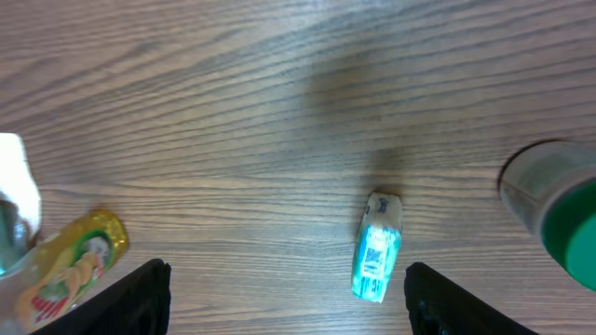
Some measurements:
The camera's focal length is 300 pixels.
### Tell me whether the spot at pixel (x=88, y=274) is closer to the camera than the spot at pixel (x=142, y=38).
No.

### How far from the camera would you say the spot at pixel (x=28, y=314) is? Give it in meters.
0.223 meters.

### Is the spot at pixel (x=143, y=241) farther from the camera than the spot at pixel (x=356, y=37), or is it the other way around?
The spot at pixel (x=143, y=241).

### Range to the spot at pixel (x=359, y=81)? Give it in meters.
0.224 meters.

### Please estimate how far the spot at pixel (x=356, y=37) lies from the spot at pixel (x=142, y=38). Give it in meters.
0.165 meters.

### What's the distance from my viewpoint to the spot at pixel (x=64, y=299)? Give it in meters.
0.251 meters.

